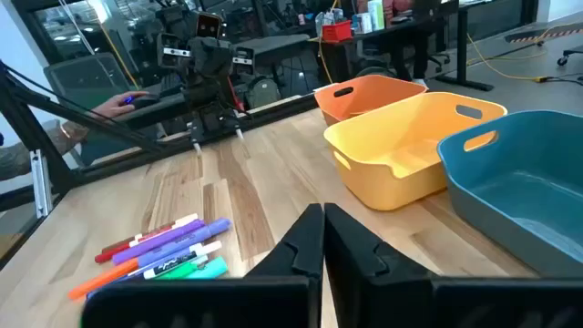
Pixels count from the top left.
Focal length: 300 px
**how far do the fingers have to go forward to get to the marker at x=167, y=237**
roughly 24.6 centimeters

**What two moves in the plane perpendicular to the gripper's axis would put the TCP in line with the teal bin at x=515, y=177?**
25.0 centimeters right, 8.1 centimeters down

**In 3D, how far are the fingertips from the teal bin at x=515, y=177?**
roughly 34.7 centimeters

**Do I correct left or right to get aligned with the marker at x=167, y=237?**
left

